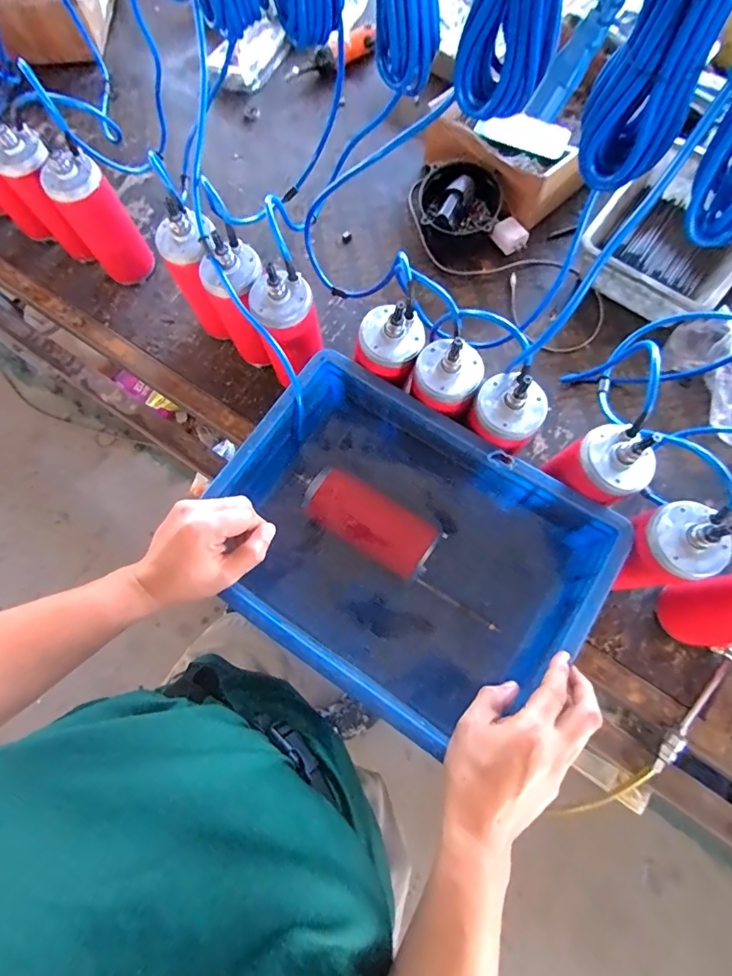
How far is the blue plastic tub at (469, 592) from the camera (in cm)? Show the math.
Opposite edges: (247, 436), (574, 658)
Actual span ≈ 44.9 cm
Span in the image = sqrt((574 - 247)^2 + (658 - 436)^2) = 395 px
Focal length ≈ 460 px
Depth = focal length * actual span / span in the image = 460 * 44.9 / 395 = 52.3 cm
